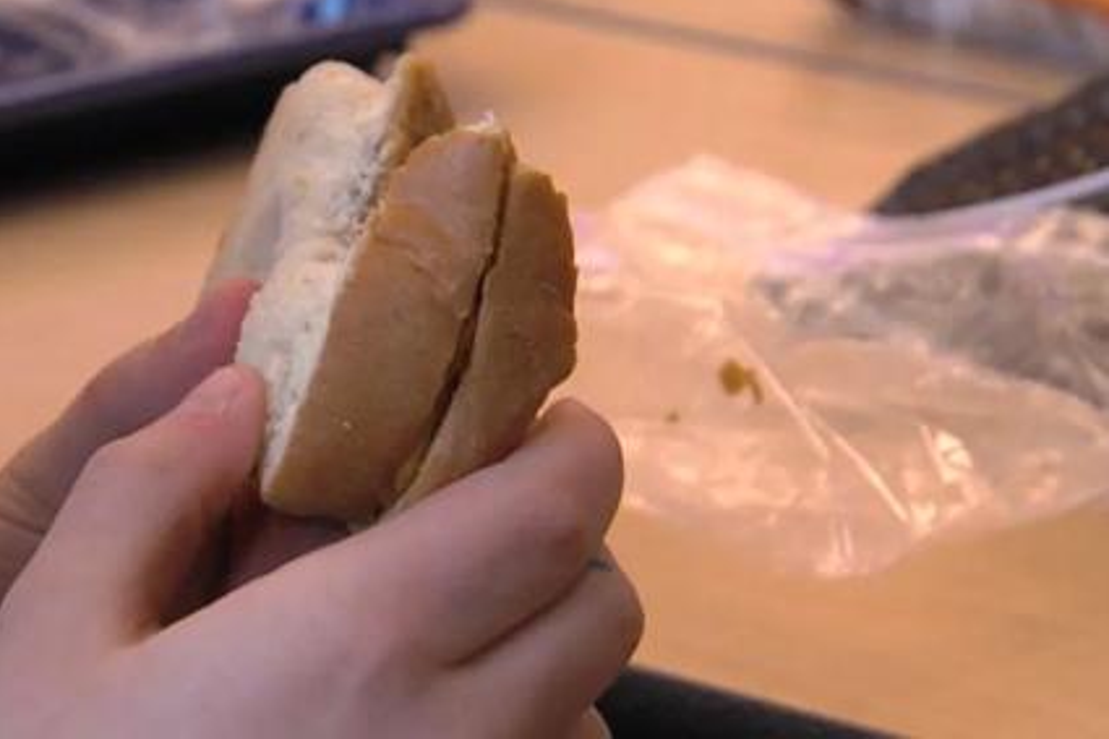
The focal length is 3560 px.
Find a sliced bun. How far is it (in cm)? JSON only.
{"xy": [392, 293], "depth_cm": 70.8}
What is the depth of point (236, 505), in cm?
74.3
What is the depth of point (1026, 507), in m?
0.92
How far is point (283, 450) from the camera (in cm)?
72.1
